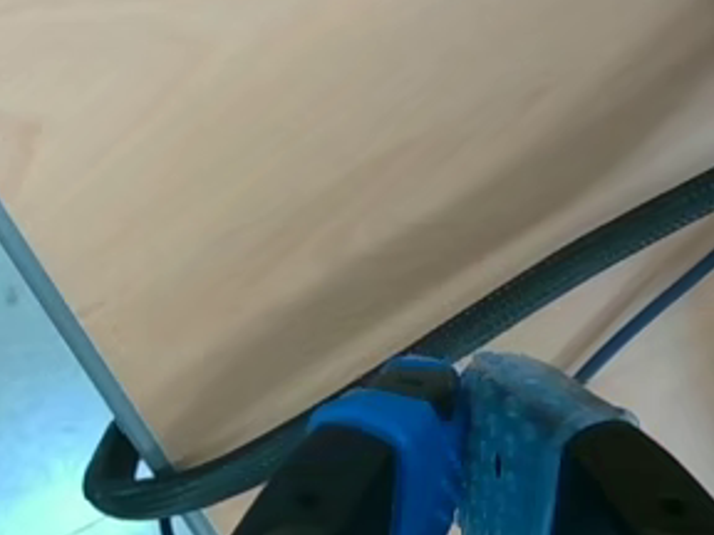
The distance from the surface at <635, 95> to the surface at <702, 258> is 6.5 cm.
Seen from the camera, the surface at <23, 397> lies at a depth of 110.1 cm.
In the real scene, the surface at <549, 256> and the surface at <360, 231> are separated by 6.2 cm, point to point.
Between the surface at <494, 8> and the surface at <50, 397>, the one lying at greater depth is the surface at <50, 397>.
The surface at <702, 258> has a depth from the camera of 34.9 cm.
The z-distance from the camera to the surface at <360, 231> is 32.7 cm.
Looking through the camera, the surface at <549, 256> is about 31.5 cm away.
